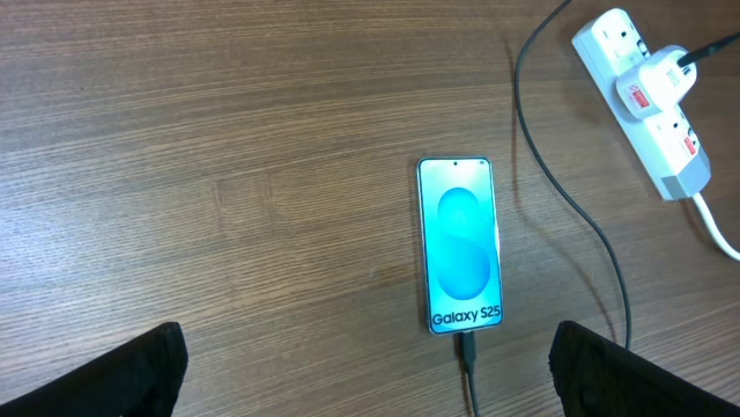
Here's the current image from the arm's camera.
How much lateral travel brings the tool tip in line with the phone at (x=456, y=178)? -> It's 7.4 centimeters right.
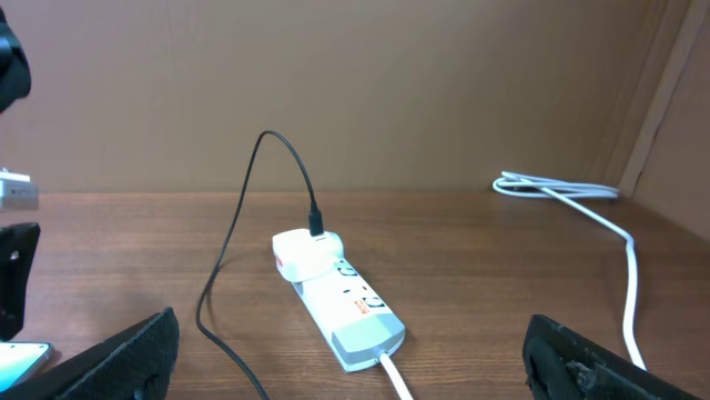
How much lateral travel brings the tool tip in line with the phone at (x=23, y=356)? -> It's 28.1 centimeters left.
